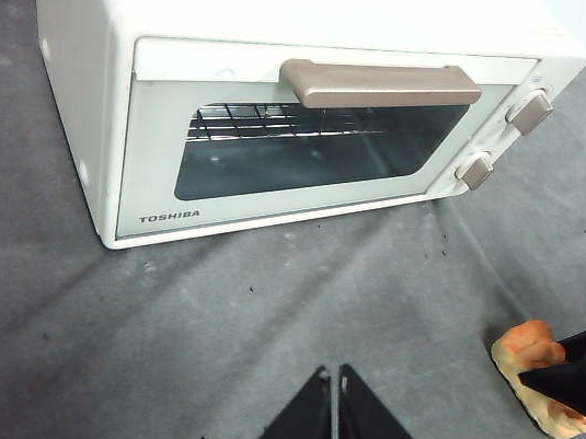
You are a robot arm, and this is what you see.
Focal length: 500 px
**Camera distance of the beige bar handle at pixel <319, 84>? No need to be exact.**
25 cm

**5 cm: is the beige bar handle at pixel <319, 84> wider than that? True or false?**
false

